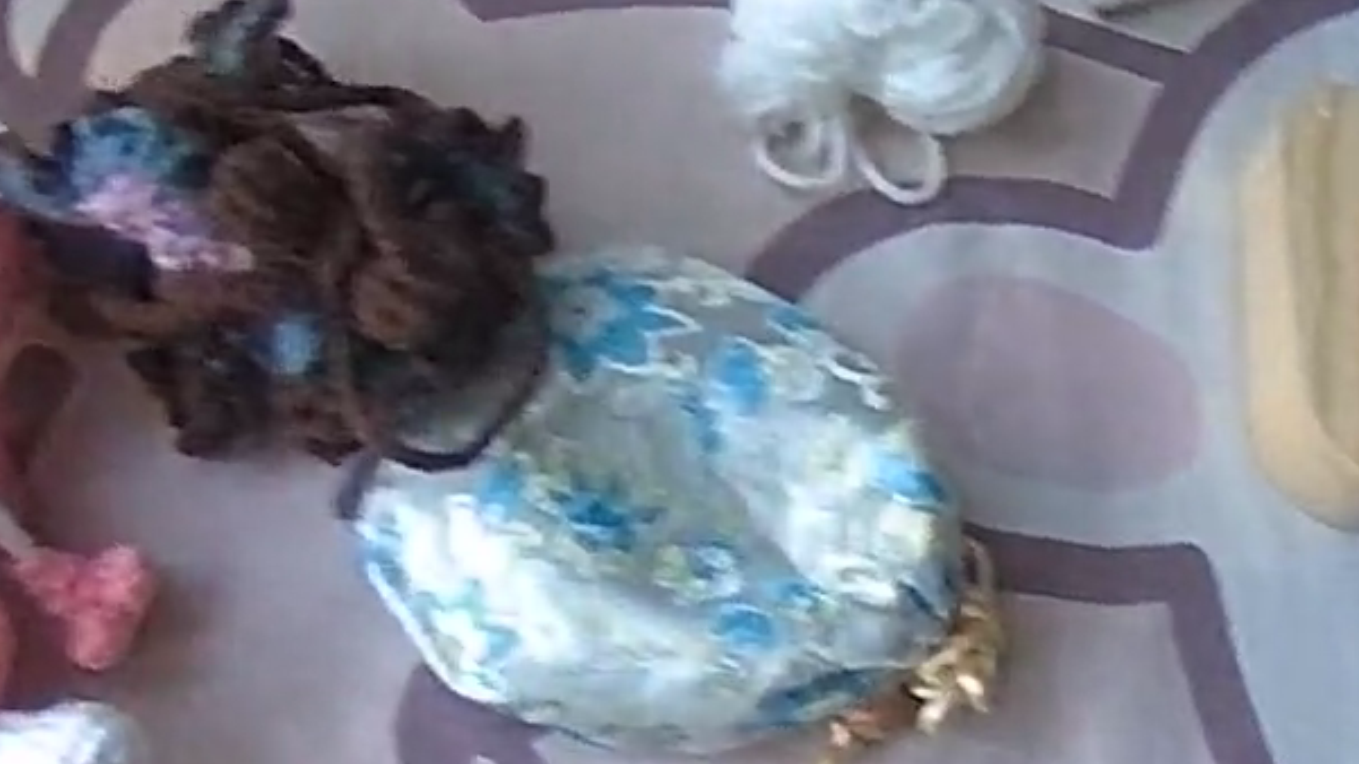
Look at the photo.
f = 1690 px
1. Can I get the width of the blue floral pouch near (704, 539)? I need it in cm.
8.3 centimeters
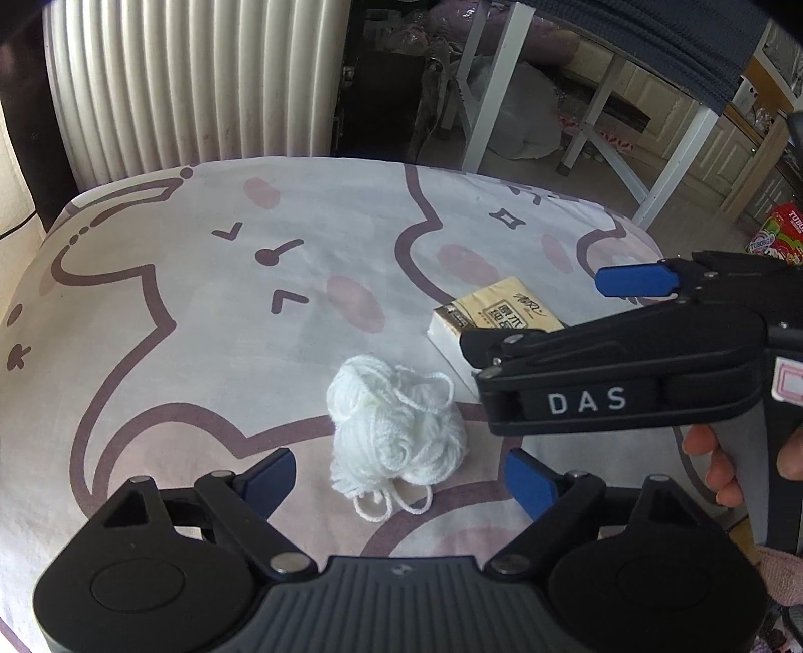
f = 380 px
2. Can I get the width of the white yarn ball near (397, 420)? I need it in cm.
5.8 centimeters
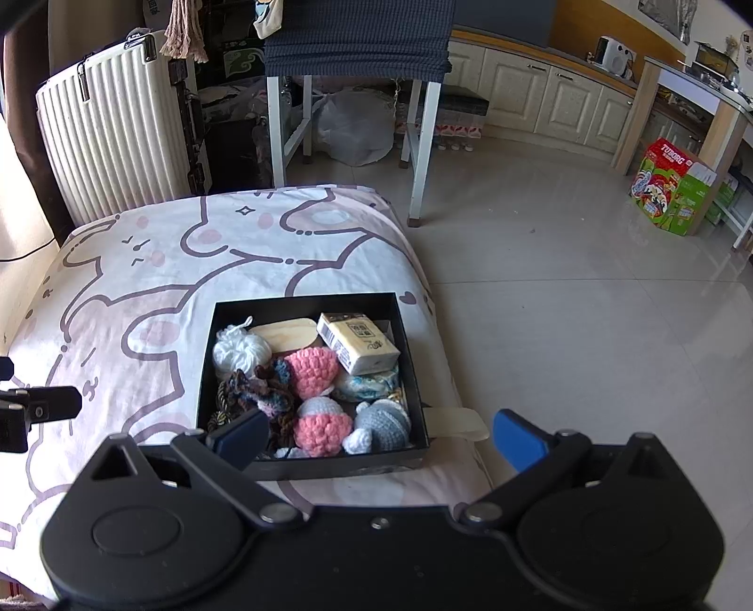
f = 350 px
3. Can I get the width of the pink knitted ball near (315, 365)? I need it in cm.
4.5 centimeters
